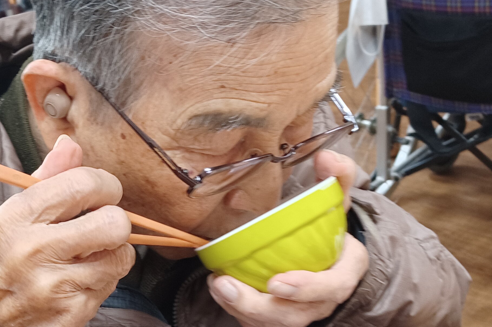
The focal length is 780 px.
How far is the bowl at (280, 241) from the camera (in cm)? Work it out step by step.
Endpoints: (206, 267), (343, 193)
Physical size ≈ 9.9 cm
Apparent size = √((343 − 206)² + (267 − 193)²) = 156 px
Distance = focal length × physical size / apparent size = 780 × 9.9 / 156 = 49.5 cm
